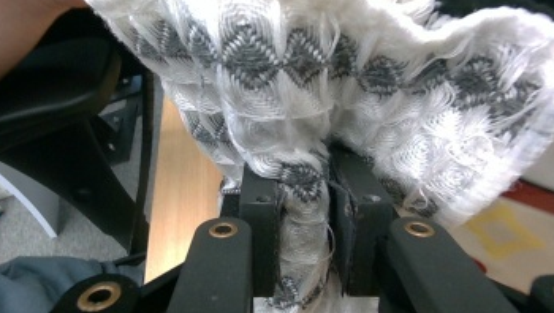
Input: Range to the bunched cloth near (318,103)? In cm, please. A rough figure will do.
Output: 8 cm
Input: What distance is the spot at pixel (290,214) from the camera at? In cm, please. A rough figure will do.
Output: 9 cm
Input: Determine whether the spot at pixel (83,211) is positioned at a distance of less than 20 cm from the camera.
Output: no
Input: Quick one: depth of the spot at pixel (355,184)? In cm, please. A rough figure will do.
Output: 8 cm
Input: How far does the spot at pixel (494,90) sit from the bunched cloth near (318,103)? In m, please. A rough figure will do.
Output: 0.04 m
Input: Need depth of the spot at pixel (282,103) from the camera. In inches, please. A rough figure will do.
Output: 3 in
